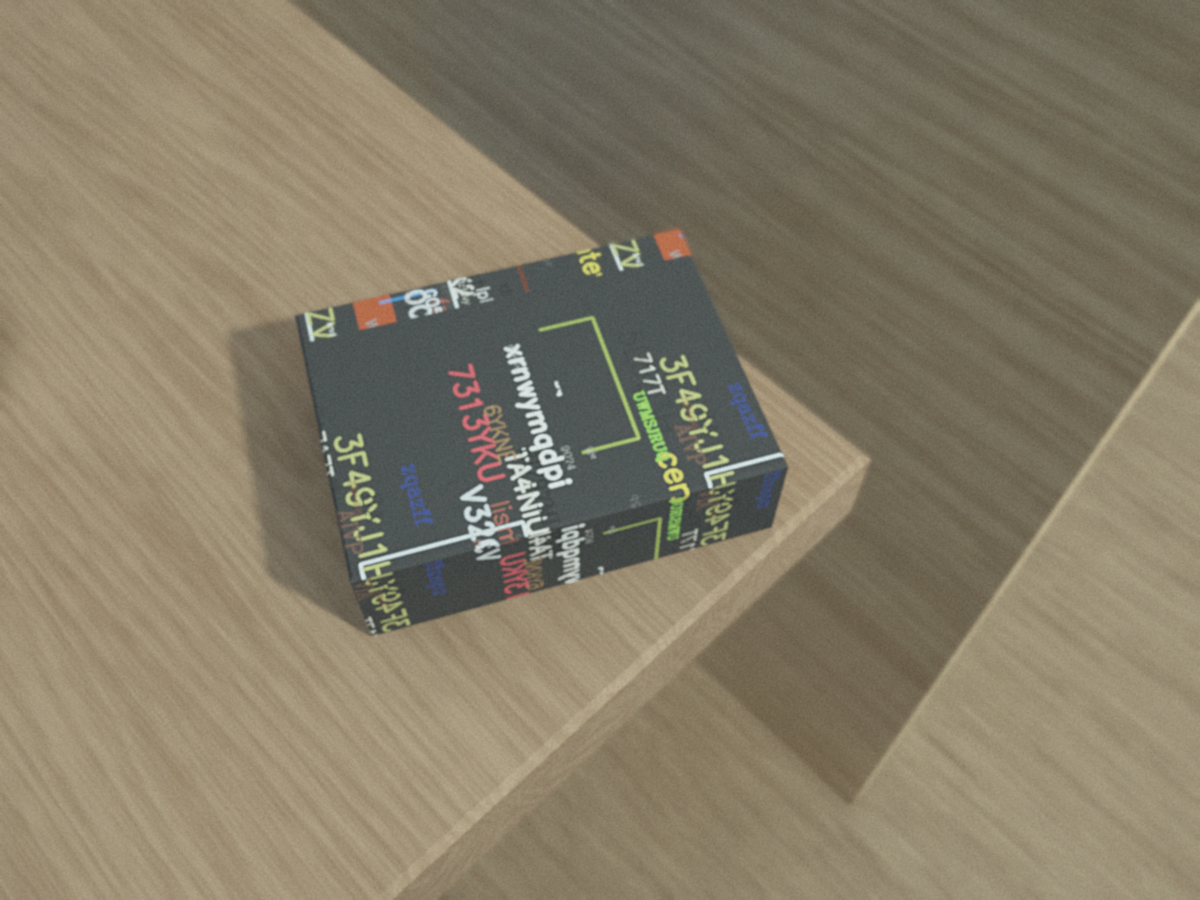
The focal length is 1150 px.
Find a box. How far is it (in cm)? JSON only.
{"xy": [534, 429], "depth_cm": 25.0}
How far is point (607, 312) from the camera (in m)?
0.268
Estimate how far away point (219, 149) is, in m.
0.337
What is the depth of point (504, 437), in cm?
24.9
